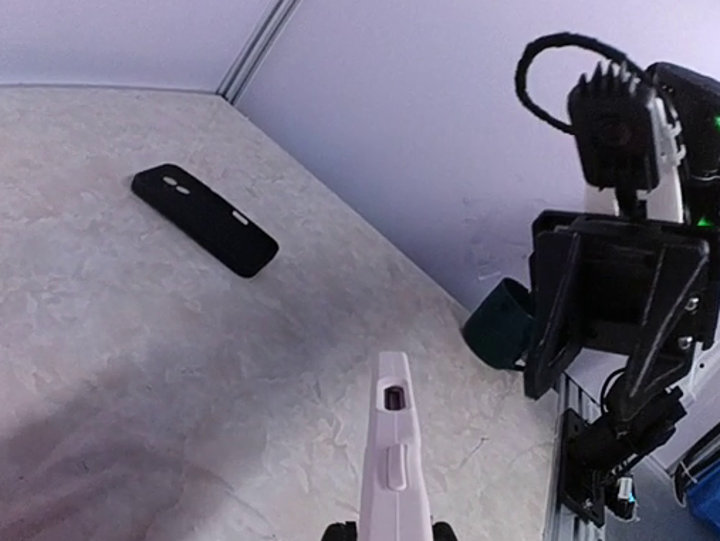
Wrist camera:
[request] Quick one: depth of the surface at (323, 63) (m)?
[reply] That's 0.780 m.
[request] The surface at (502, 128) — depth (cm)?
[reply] Estimated at 69.1 cm.
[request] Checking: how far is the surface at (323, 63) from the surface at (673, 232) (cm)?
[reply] Close to 69.2 cm.
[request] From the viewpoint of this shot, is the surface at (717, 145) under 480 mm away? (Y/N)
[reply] Y
